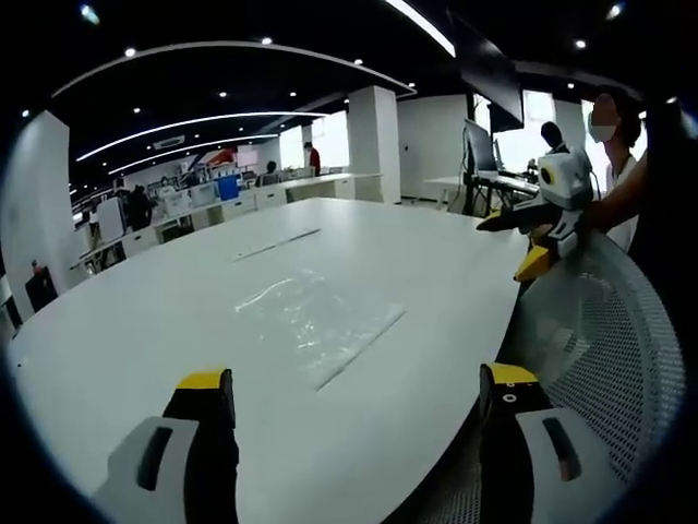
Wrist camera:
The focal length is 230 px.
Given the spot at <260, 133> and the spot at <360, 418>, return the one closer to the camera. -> The spot at <360, 418>
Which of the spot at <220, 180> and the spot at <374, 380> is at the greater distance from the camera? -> The spot at <220, 180>
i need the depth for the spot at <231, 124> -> Around 5.1 metres
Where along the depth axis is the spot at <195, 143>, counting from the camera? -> Around 4.8 metres
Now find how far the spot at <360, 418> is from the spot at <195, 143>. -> Around 7.4 metres
